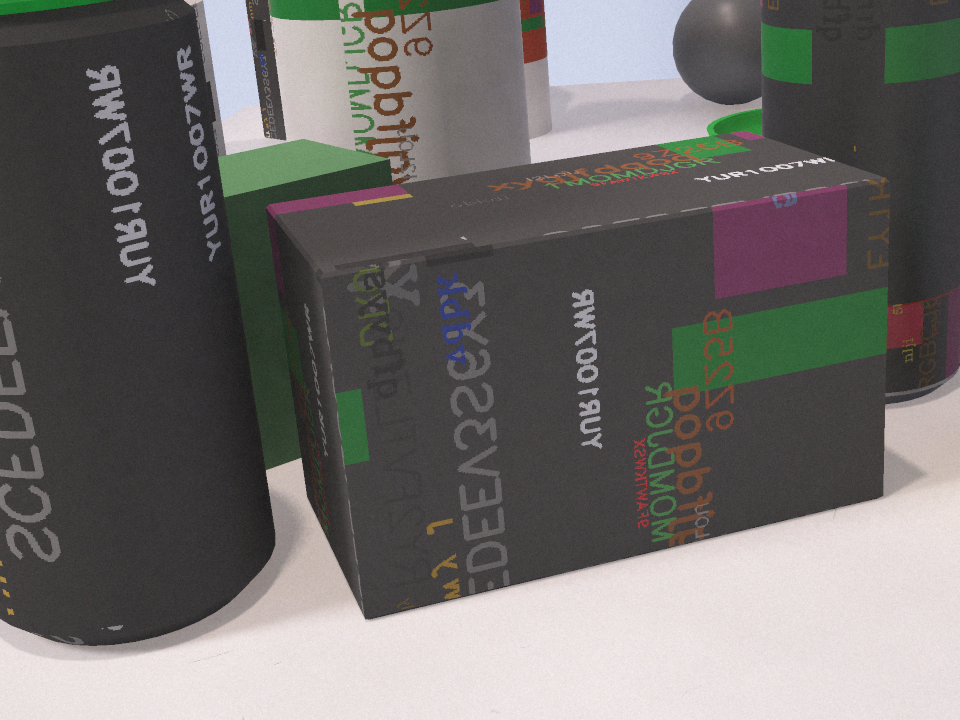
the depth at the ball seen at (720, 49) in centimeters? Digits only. 73.5
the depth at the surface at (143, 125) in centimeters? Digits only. 25.3
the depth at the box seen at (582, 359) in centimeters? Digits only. 28.3
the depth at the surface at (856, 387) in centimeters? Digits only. 30.6
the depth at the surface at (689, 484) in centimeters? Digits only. 30.0
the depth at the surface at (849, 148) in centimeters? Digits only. 34.2
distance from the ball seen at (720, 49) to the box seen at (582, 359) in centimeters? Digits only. 49.4
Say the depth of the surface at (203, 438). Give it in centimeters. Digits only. 27.7
